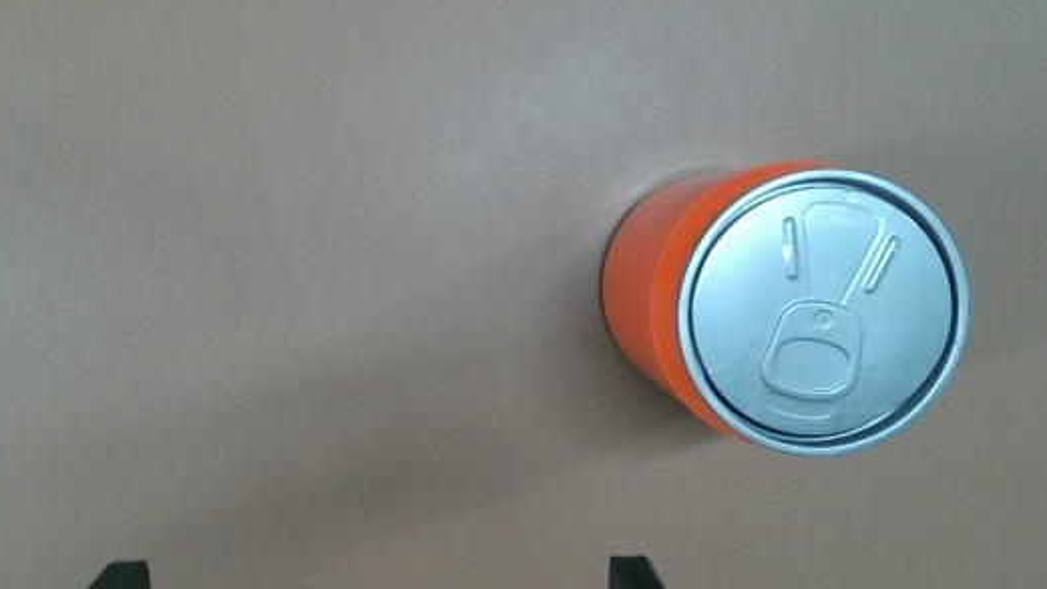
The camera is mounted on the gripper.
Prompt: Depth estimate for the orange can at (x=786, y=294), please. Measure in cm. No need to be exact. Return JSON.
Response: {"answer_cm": 45}

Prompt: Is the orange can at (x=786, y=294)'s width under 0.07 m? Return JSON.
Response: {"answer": false}

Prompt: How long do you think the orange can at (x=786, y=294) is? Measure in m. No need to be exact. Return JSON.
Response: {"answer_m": 0.24}

